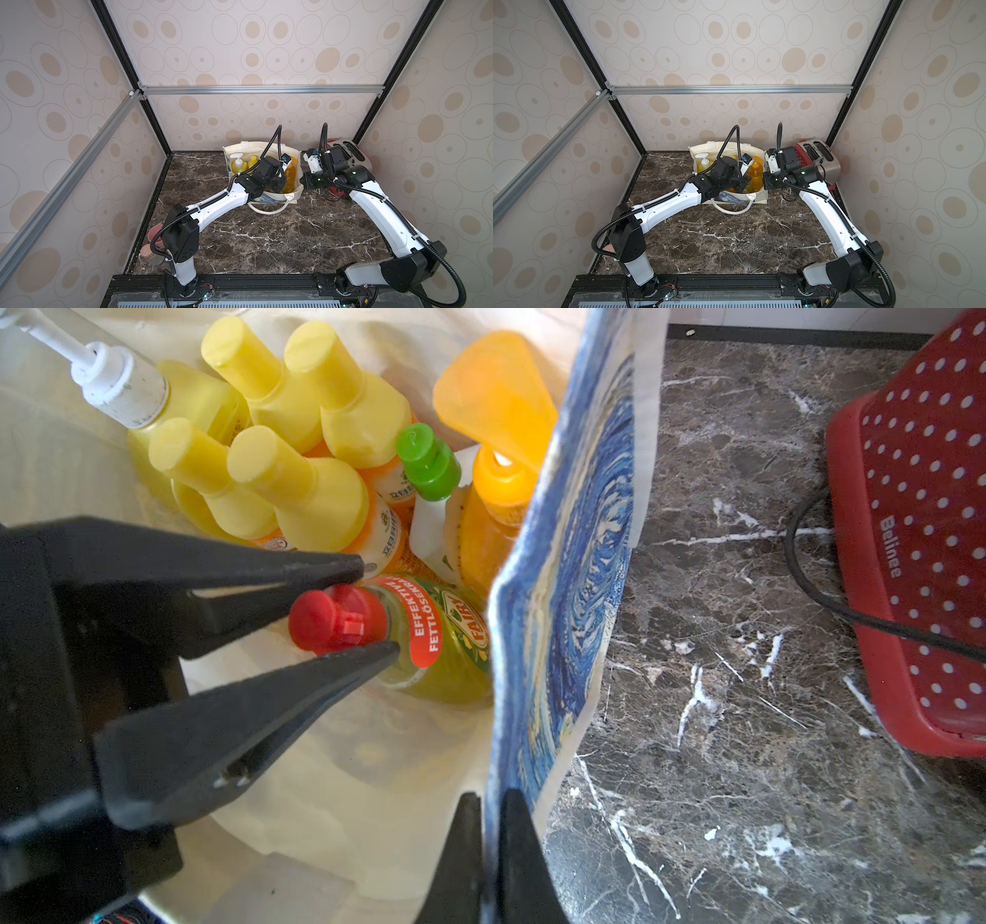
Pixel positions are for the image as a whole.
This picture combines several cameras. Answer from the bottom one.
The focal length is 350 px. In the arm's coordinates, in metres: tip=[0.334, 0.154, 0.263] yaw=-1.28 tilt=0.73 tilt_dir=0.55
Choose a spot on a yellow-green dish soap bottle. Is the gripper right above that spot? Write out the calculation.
Yellow-green dish soap bottle: at (453, 639)
Going straight down, the gripper lands at: (551, 734)
Gap right in the image ≈ -0.036 m
Gap up in the image ≈ 0.057 m
Image right, in the arm's axes = (cos(yaw), sin(yaw)) = (cos(-1.28), sin(-1.28)) = (0.287, -0.958)
Image up, in the arm's axes = (-sin(yaw), cos(yaw)) = (0.958, 0.287)
Move = gap right · image right + gap up · image up = -0.036 · (0.287, -0.958) + 0.057 · (0.958, 0.287) = (0.044, 0.051) m
Target = tip + move = (0.334, 0.154) + (0.044, 0.051) = (0.378, 0.205) m
Length of the move = √(0.044² + 0.051²) = 0.067 m
Lined up (within 0.02 m)? 0.067 ≥ 0.02, so no
